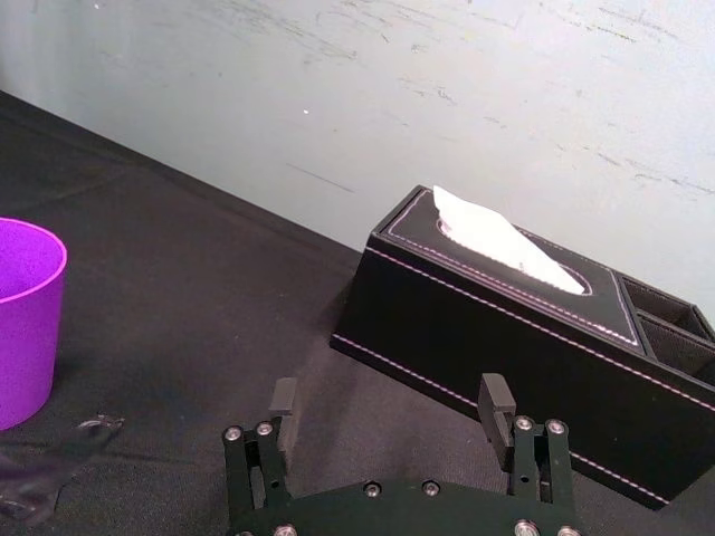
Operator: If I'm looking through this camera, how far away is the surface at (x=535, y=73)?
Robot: 548 mm
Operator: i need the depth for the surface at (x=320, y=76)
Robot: 642 mm
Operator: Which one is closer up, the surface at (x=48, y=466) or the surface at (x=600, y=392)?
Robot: the surface at (x=48, y=466)
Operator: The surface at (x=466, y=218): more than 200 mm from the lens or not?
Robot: yep
